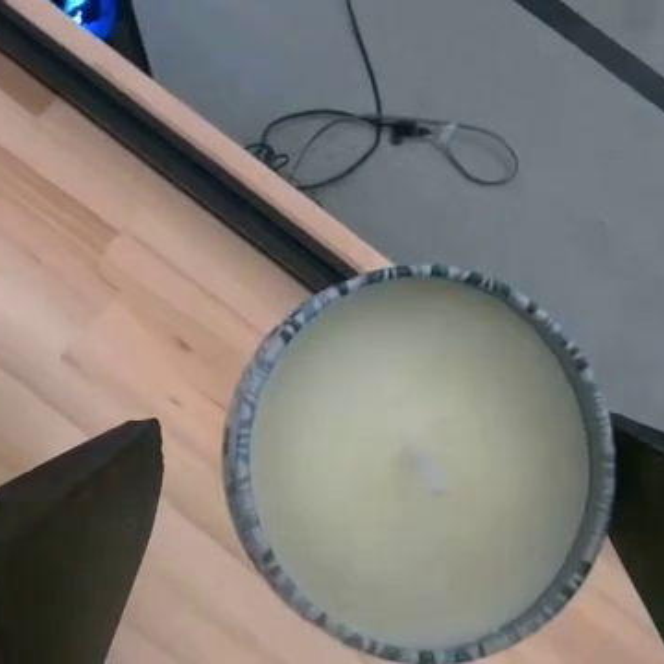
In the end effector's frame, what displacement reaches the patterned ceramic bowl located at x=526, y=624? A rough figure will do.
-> right by 1 in, down by 1 in, back by 1 in
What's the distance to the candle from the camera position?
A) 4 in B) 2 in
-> A
